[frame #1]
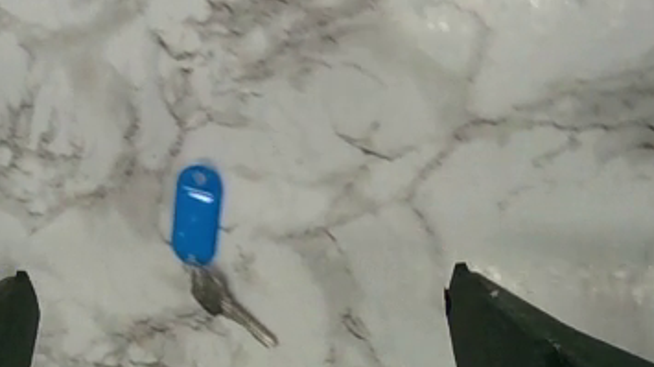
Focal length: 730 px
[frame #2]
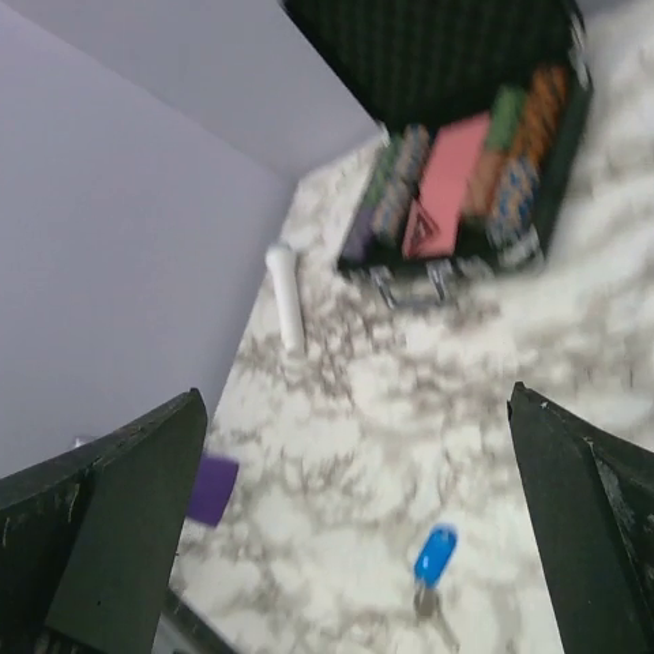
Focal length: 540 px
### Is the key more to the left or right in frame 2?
right

